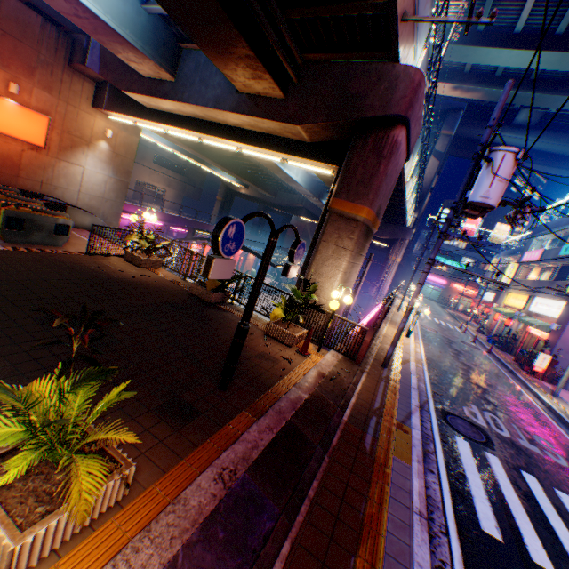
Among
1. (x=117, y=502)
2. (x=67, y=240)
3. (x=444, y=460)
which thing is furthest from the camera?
(x=67, y=240)

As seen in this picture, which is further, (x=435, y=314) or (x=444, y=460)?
(x=435, y=314)

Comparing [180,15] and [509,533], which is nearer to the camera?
[509,533]

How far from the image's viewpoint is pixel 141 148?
1796 inches

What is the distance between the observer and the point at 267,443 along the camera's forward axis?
4508 millimetres

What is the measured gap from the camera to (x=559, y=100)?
26359mm

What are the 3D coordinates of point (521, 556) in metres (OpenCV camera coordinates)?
(3.87, 4.45, 4.65)

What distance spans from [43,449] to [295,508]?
3116 mm

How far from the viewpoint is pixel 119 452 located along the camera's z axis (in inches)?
121

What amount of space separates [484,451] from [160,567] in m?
8.34

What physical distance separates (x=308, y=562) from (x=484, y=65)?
119 ft

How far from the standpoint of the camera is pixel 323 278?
10406 millimetres

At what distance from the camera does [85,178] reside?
17.5 m

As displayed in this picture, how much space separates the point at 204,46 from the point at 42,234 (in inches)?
322

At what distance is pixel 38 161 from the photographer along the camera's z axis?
1522cm

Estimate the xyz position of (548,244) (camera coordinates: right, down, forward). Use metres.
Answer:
(25.57, -3.84, 27.59)

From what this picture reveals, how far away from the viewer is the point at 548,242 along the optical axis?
2766 centimetres

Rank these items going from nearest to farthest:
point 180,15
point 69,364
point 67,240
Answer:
point 69,364 < point 180,15 < point 67,240

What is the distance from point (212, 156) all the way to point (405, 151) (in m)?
24.6

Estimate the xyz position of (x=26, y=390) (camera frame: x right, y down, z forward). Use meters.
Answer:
(-2.63, 1.08, 2.89)

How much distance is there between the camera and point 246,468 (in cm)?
393

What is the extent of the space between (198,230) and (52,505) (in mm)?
26140

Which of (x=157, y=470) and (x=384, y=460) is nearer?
(x=157, y=470)
